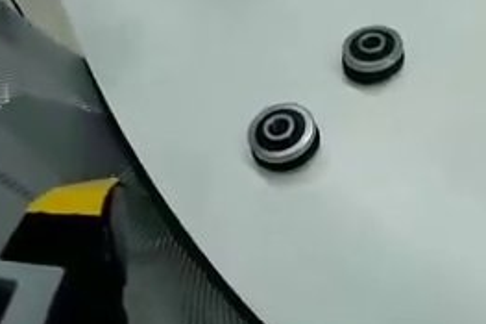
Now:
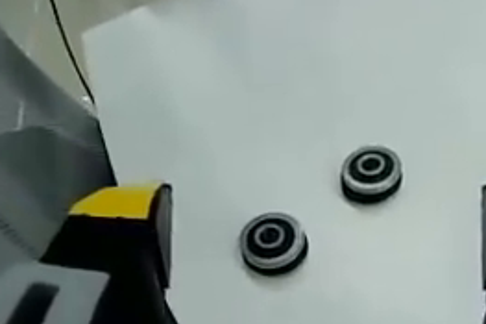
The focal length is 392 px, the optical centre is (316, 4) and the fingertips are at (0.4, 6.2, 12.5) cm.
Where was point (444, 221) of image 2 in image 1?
[450, 99]
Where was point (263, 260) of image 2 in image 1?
[274, 153]
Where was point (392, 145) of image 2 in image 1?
[390, 24]
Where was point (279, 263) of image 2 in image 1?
[290, 155]
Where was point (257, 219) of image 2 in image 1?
[265, 112]
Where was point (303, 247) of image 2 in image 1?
[315, 135]
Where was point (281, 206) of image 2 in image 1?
[287, 96]
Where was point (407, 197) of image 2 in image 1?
[410, 73]
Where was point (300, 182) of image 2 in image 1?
[300, 68]
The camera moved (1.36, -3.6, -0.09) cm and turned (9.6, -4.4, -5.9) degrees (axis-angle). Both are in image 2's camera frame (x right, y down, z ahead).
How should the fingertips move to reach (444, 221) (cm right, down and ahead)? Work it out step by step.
Same point in image 1: (450, 99)
Lens distortion: too large to triangulate
Estimated depth ≈ 21.7 cm
Right of the camera ≈ 8.3 cm
Down from the camera ≈ 14.1 cm
Offset = (right, down, depth) - fingertips = (8.3, 14.1, 21.7) - (0.4, 6.2, 12.5) = (7.9, 7.9, 9.2) cm
If I closed now, would that point be between the fingertips? no
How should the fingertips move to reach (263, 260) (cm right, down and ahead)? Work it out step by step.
Same point in image 1: (274, 153)
Lens distortion: too large to triangulate
Estimated depth ≈ 19.6 cm
Right of the camera ≈ -3.2 cm
Down from the camera ≈ 15.2 cm
Offset = (right, down, depth) - fingertips = (-3.2, 15.2, 19.6) - (0.4, 6.2, 12.5) = (-3.6, 9.0, 7.1) cm
If I closed now, would that point be between the fingertips? no
